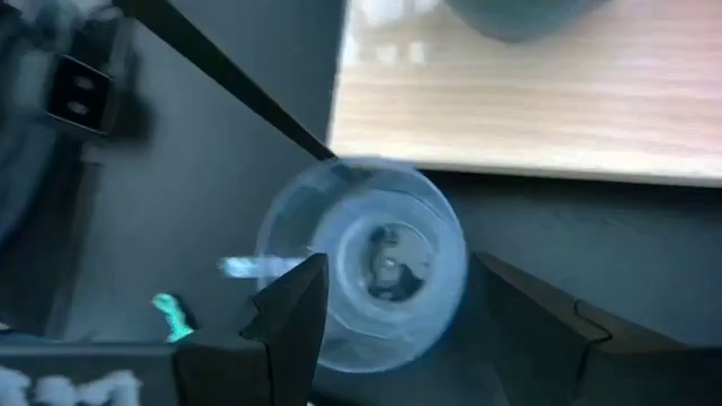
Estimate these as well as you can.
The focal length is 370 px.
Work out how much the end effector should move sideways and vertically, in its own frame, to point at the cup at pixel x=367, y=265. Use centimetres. left: 0.8 and down: 4.4
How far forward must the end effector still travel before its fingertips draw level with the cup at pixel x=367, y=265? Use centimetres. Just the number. 7.6
